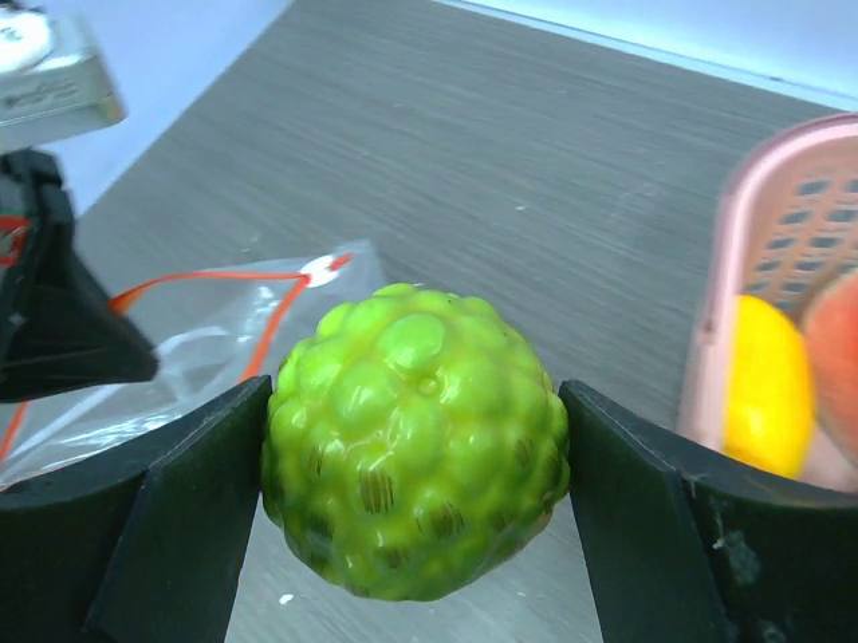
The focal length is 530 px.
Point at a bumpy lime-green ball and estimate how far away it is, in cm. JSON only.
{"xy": [416, 465], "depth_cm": 9.9}
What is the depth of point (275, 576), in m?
0.398
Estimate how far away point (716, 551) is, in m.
0.069
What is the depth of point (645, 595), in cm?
9.1
